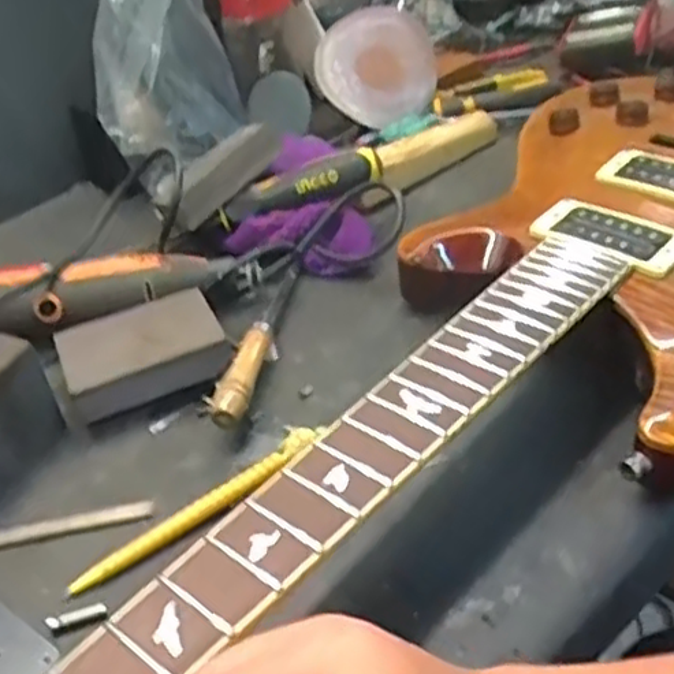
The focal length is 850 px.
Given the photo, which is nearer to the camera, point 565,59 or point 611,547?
point 611,547

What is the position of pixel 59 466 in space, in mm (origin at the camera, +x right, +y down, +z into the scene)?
(-169, 79, 518)

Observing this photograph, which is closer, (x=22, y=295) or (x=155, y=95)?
(x=22, y=295)

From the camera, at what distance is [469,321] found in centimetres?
47.8

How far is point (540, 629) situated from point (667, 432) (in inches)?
4.53

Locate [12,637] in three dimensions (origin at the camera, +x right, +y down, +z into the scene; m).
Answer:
(-0.160, 0.149, 0.421)

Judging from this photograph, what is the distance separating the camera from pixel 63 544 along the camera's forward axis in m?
0.465

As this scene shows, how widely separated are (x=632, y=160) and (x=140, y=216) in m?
0.410

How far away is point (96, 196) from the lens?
0.799m

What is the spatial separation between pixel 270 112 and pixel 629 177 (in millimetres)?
365

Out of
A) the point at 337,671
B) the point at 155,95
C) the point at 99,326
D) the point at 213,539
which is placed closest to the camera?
the point at 337,671

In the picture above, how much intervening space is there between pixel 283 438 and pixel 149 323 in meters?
0.124

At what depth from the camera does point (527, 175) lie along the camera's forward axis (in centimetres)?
62.9

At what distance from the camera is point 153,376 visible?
1.740ft

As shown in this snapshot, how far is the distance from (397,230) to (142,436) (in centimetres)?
23.0

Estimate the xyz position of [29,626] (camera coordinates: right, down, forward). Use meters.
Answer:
(-0.154, 0.145, 0.425)

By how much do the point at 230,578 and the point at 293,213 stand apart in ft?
1.125

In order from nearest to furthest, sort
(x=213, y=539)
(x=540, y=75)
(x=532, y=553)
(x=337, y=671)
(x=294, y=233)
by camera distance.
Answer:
(x=337, y=671), (x=213, y=539), (x=532, y=553), (x=294, y=233), (x=540, y=75)

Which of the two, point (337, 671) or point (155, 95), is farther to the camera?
point (155, 95)

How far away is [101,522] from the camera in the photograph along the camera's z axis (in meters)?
0.474

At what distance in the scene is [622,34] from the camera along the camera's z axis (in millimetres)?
837

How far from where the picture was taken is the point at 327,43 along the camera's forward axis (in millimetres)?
782

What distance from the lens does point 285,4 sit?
2.629 ft
